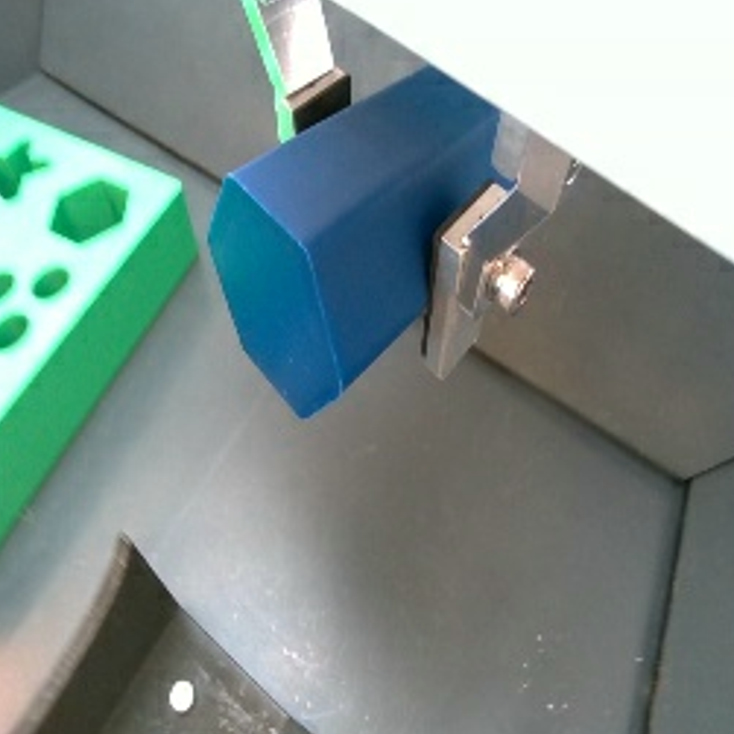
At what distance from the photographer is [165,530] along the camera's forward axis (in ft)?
0.844

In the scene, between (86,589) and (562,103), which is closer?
(562,103)

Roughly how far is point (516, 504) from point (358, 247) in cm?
21.3

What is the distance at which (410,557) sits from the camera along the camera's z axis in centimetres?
25.8

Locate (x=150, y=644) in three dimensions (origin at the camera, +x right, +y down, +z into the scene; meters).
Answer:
(-0.106, 0.102, 0.219)

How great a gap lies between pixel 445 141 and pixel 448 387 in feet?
0.667

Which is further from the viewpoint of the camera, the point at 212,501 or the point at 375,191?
the point at 212,501

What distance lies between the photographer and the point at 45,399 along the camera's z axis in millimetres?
252

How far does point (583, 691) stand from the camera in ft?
0.759

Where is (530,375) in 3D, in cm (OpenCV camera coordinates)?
(10.9, 0.4, 30.5)

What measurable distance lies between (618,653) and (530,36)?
25.6 centimetres

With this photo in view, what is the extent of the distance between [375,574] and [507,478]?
9.4cm

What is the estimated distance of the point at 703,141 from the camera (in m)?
0.055

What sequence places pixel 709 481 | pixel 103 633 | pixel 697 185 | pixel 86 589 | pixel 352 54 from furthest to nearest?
pixel 352 54 → pixel 709 481 → pixel 86 589 → pixel 103 633 → pixel 697 185

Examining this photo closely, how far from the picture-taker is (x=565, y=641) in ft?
0.791

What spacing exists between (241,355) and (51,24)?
0.366m

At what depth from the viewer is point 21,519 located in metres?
0.256

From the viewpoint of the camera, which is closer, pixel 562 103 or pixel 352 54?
pixel 562 103

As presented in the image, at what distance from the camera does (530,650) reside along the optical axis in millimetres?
239

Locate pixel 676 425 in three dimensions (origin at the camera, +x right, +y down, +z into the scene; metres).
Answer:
(0.187, 0.026, 0.276)

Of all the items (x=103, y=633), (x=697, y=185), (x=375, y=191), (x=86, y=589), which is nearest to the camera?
(x=697, y=185)

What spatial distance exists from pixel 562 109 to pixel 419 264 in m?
0.056

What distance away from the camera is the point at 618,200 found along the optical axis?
0.903 feet
